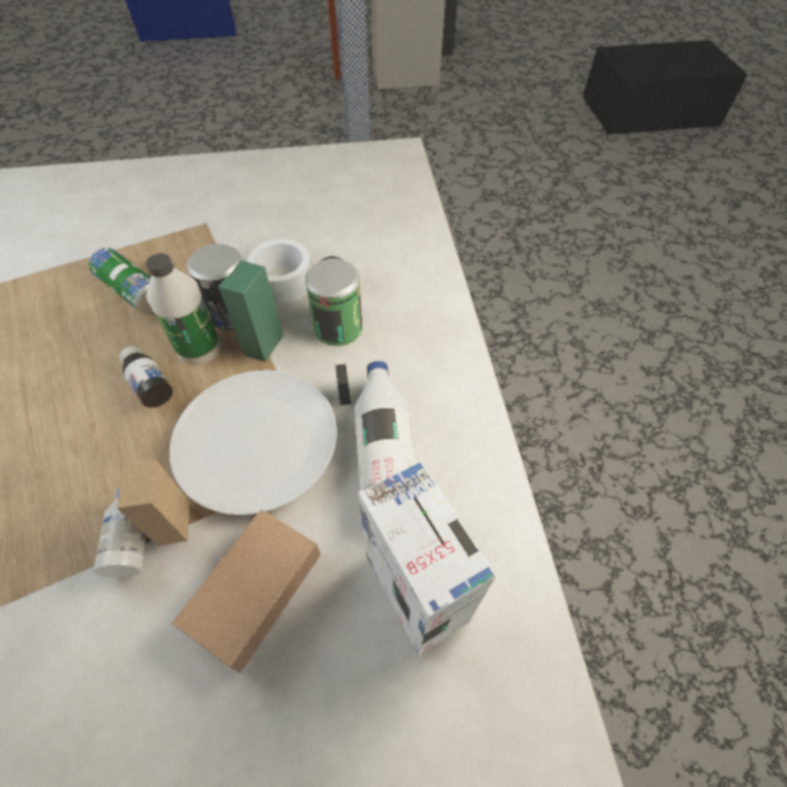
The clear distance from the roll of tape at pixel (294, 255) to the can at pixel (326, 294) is 56 mm.
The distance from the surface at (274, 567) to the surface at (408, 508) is 196 mm.
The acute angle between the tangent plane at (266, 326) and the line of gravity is 0 degrees.
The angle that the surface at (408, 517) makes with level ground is 0 degrees.
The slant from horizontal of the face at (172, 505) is 90 degrees.
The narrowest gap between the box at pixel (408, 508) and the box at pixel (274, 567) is 52 mm.
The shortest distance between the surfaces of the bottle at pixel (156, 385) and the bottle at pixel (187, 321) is 31 mm.
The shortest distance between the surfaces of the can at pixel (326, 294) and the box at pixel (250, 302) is 47 mm.
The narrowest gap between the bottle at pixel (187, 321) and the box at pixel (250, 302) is 39 mm.
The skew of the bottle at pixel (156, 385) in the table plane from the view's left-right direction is 51 degrees.
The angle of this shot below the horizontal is 55 degrees.
